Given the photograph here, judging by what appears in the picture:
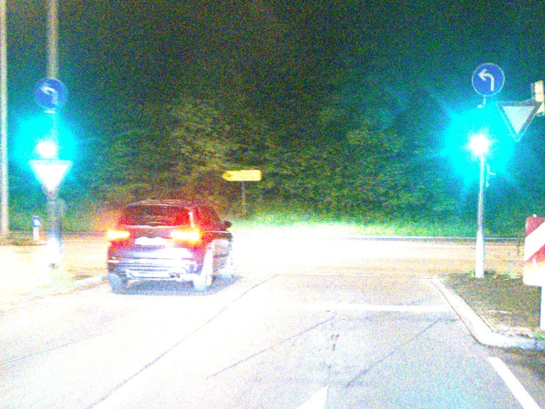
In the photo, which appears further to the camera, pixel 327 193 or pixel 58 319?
pixel 327 193

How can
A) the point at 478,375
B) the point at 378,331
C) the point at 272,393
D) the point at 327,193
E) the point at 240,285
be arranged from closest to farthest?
the point at 272,393
the point at 478,375
the point at 378,331
the point at 240,285
the point at 327,193

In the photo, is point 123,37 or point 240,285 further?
point 123,37

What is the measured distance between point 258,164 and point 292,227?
18.5ft

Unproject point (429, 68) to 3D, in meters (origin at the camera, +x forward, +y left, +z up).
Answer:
(44.48, -8.76, 7.21)

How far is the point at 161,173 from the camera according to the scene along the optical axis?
43749 millimetres

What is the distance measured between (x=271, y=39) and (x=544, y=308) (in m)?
34.8

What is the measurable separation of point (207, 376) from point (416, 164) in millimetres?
34607

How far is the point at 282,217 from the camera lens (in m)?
41.0

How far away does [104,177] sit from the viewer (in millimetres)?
43377

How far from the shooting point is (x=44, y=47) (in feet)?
160

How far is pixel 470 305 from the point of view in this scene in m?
11.6

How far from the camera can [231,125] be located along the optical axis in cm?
4364

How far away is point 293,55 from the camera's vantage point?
43.3m

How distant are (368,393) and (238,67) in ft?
132

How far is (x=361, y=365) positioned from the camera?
774 cm

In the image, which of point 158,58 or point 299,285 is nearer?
point 299,285

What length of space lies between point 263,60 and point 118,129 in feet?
29.9

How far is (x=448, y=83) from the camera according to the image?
3872cm

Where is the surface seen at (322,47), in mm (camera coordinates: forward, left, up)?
(44453, -2777, 8387)

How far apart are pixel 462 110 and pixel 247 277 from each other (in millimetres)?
26098

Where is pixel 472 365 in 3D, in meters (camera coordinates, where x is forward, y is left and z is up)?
(7.87, -1.97, -1.51)

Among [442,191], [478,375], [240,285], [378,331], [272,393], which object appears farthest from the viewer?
[442,191]
